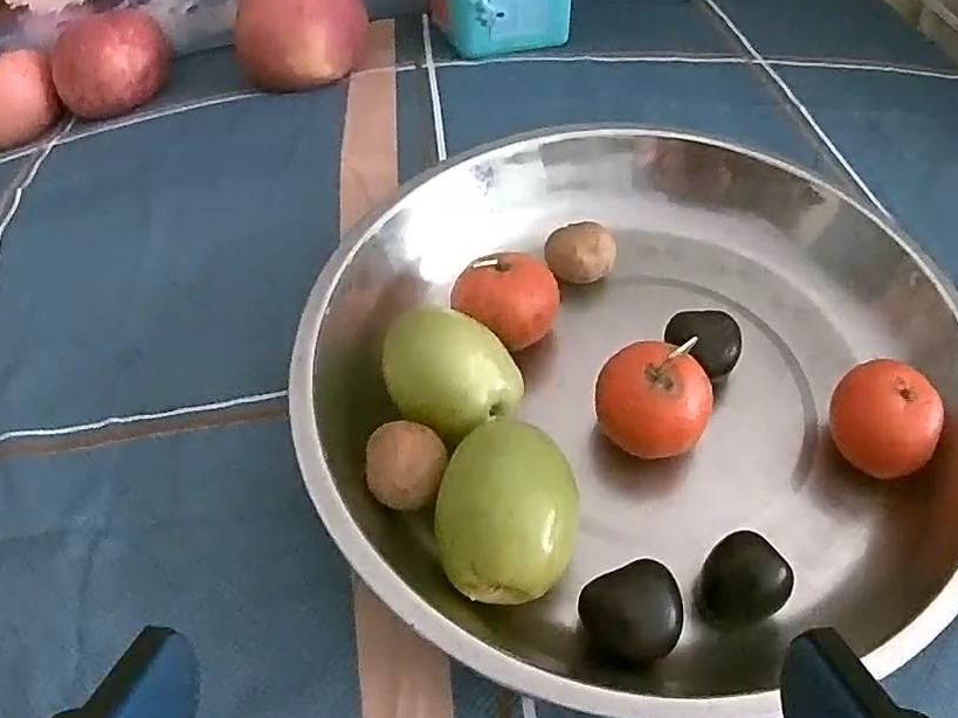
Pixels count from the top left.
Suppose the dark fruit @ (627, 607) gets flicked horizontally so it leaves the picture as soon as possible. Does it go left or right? right
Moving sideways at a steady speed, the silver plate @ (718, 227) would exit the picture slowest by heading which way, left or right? left
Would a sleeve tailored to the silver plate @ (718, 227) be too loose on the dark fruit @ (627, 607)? yes
